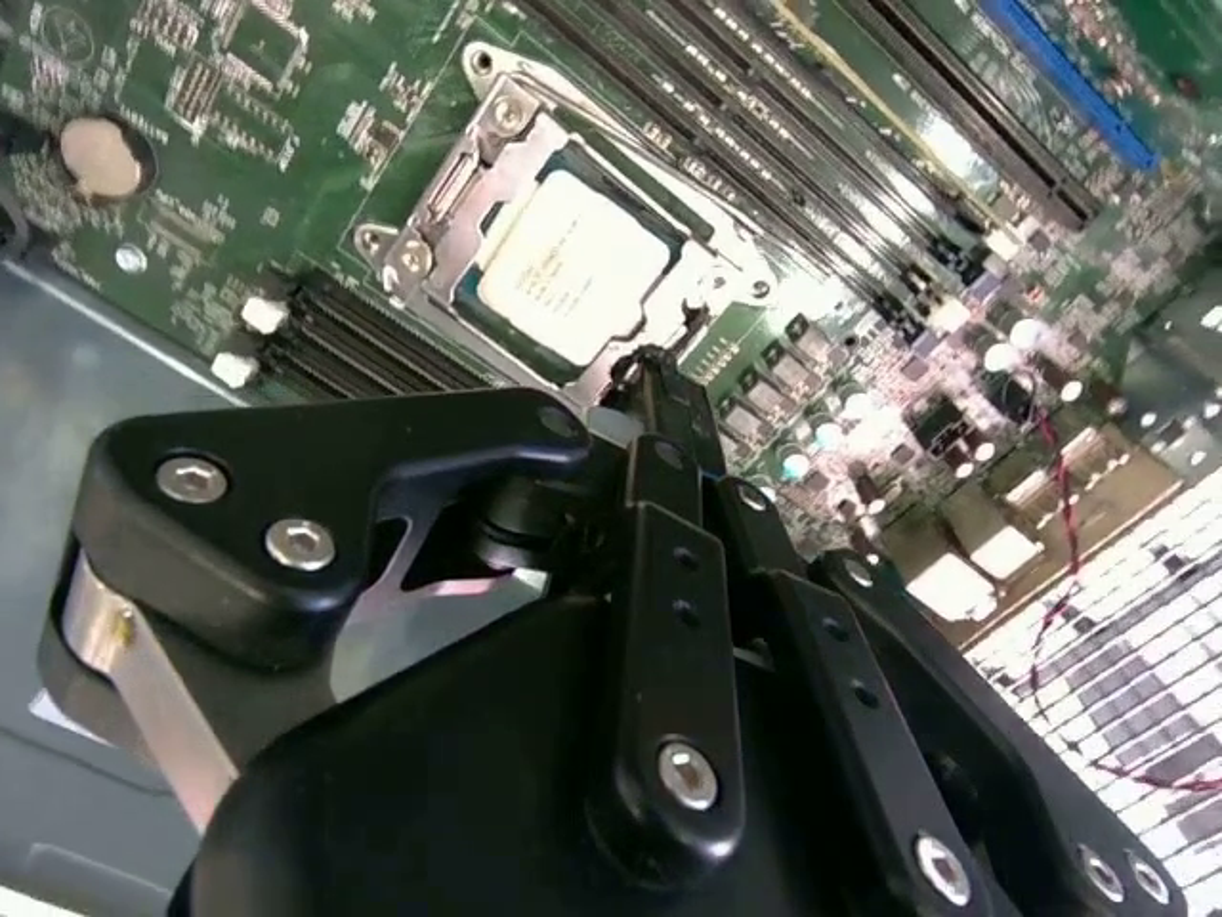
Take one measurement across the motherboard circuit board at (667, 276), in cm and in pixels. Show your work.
Actual size: about 32.2 cm
Edges: (71, 276), (1192, 276)
Size in pixels = 1192 - 71 = 1121 px
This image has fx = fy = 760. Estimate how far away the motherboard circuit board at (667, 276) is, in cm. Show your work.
Distance from the camera = focal length * actual size / size in pixels = 760 * 32.2 / 1121 = 21.8 cm
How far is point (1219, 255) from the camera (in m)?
0.21
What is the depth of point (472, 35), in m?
0.18
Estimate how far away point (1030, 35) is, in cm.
17.8
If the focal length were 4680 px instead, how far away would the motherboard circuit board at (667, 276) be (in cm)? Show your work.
Distance from the camera = focal length * actual size / size in pixels = 4680 * 32.2 / 1121 = 134.4 cm
